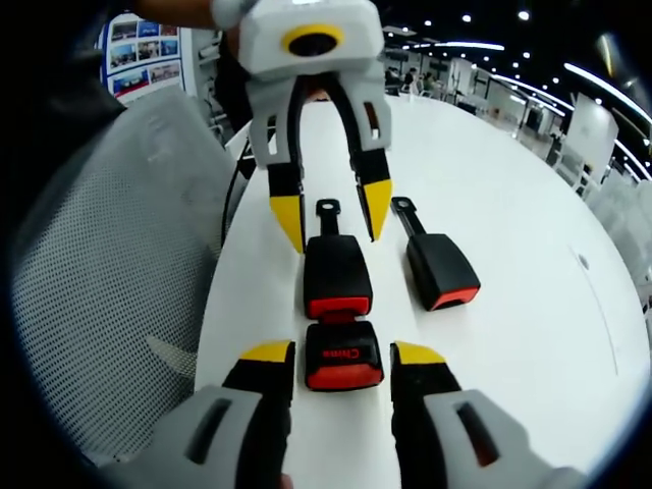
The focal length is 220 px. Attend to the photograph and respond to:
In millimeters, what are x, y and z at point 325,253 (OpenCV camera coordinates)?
(-5, 1, 174)

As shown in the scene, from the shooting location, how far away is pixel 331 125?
0.480 metres

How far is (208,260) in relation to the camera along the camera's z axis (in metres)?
0.219

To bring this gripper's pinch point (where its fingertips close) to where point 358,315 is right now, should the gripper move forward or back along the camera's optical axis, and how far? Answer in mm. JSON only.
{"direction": "forward", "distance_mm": 32}

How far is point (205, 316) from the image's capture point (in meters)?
0.163

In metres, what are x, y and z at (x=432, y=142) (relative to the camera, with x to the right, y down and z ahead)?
(0.249, -0.271, 0.446)

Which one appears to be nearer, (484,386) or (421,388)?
(421,388)

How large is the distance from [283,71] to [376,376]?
7.80 inches

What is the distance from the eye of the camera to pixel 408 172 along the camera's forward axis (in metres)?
0.324

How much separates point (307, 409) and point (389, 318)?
0.317 feet

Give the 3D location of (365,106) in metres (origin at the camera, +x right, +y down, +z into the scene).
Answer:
(0.023, -0.098, 0.122)

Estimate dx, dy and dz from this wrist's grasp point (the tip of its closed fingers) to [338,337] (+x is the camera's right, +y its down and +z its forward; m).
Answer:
(0.000, -0.006, 0.005)

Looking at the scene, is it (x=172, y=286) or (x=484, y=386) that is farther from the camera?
(x=172, y=286)

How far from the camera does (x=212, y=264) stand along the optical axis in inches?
8.80

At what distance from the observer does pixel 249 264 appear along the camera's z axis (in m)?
0.202

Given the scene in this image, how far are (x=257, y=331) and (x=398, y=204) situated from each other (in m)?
0.214

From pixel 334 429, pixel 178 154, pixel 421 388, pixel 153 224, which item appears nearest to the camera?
pixel 421 388

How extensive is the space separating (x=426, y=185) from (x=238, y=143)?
0.580m

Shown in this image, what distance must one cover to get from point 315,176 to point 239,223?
0.132m

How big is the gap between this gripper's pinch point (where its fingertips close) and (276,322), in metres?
0.062

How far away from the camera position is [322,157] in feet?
1.154

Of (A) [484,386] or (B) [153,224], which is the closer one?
(A) [484,386]

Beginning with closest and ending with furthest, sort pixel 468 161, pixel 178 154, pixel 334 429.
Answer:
pixel 334 429
pixel 178 154
pixel 468 161

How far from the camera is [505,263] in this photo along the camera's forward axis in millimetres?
205

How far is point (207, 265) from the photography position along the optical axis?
216 mm

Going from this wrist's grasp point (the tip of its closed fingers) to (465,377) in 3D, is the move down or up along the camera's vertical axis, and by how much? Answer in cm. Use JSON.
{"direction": "down", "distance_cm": 4.1}

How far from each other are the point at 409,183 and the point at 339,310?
23.5cm
